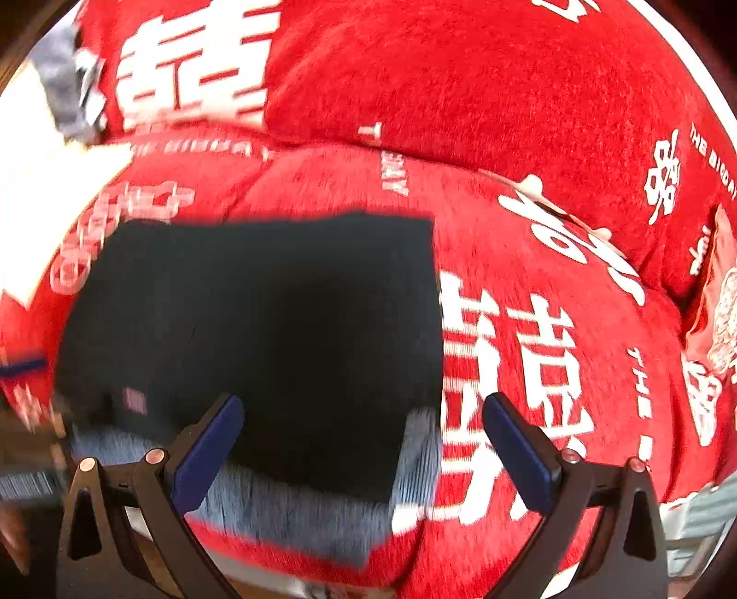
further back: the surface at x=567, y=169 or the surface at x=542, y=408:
surface at x=567, y=169
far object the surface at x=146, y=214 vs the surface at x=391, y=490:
surface at x=146, y=214
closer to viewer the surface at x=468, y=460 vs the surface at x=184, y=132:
surface at x=468, y=460
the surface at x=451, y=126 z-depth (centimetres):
31.5
